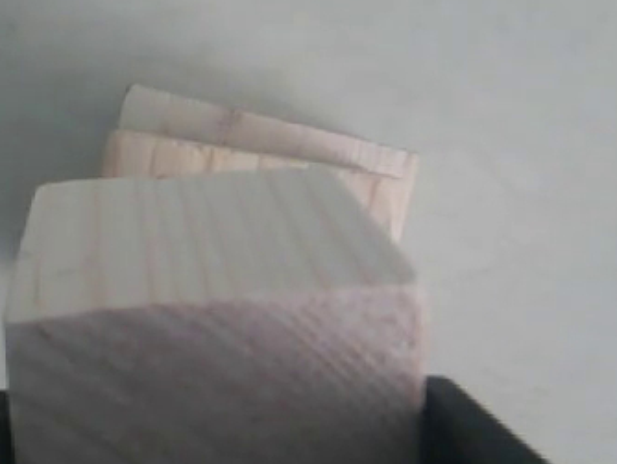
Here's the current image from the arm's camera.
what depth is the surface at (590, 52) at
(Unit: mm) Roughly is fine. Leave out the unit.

317

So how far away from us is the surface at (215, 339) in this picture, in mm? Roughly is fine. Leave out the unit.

103

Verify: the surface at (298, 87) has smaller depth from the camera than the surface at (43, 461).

No

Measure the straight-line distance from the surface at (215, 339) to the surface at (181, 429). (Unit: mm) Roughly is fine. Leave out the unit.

12

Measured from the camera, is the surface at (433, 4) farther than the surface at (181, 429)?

Yes

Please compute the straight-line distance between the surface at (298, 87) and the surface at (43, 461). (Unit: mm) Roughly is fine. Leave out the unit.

227

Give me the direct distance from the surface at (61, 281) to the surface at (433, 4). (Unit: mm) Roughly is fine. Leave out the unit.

235

